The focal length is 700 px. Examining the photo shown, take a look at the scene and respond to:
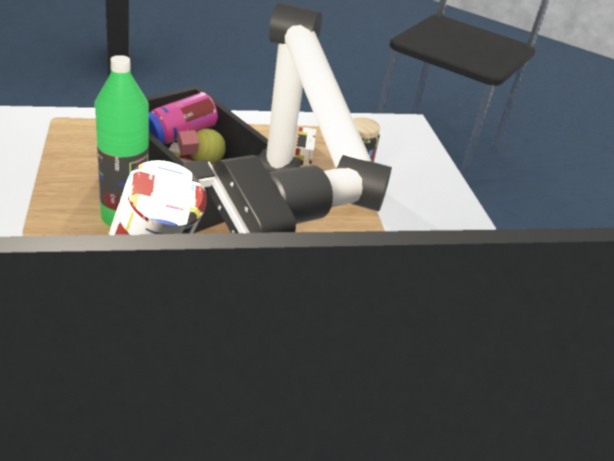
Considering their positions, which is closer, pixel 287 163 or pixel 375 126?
pixel 287 163

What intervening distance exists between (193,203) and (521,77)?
2382mm

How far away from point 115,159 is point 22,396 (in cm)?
61.0

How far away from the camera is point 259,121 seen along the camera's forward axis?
1661 millimetres

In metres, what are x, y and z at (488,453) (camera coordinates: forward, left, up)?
(0.856, -0.218, -0.267)

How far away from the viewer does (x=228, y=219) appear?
0.762m

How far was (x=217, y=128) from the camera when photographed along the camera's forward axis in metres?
1.468

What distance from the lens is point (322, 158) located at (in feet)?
5.120

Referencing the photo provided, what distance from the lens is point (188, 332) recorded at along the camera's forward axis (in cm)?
63.2

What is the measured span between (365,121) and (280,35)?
0.469m

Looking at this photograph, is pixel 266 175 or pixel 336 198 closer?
pixel 266 175

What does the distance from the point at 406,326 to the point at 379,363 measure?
5.4 centimetres

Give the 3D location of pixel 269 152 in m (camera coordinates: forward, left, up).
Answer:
(1.125, 0.061, 0.125)

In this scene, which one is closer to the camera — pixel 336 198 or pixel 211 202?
pixel 336 198

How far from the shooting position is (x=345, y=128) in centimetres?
88.0

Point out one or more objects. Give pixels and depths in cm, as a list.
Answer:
- jar (182, 117): 135.6 cm
- block (187, 142): 133.1 cm
- box (305, 145): 151.0 cm
- bottle (120, 134): 115.6 cm

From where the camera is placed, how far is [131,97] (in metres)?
1.138

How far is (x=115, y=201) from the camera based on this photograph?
4.062 feet
